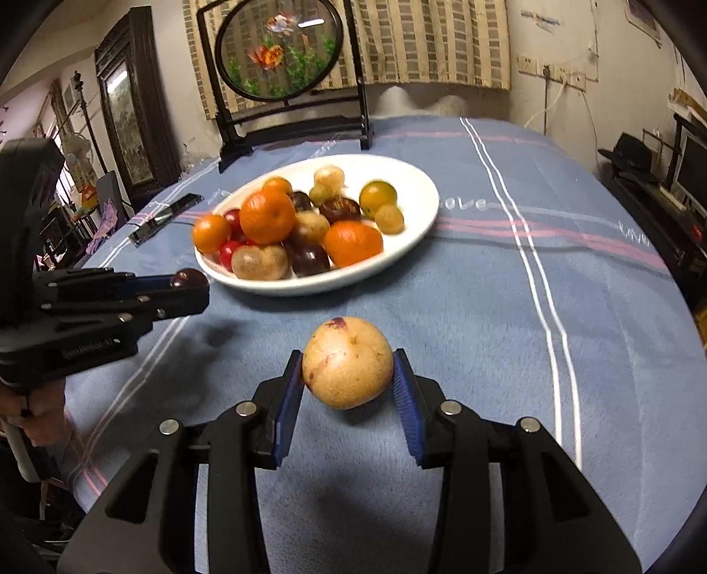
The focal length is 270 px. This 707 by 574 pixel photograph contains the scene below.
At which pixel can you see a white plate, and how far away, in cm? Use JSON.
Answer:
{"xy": [415, 186], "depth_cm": 27.5}

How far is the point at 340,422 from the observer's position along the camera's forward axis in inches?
5.45

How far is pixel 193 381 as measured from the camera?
16.9cm

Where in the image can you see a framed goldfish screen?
[287,47]

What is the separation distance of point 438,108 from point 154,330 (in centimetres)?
121.2

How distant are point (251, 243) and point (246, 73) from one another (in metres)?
0.511

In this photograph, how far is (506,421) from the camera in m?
0.119

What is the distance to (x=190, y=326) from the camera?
0.687ft

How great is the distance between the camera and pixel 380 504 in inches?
4.01

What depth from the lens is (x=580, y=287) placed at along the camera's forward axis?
16.6 cm

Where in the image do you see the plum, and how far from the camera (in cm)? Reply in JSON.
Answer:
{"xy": [188, 277], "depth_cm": 16.2}

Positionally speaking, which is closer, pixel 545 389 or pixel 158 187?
pixel 545 389

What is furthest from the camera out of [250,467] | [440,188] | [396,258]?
[440,188]

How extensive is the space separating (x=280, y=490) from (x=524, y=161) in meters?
0.503

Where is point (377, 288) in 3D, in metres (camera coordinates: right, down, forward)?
(0.021, 0.000, 0.207)

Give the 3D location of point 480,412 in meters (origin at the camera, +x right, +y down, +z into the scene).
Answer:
(0.073, 0.069, 0.127)

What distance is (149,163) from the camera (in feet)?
3.921

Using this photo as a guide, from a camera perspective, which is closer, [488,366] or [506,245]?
[488,366]

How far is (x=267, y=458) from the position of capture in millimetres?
62

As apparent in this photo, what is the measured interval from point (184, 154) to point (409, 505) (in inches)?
74.91
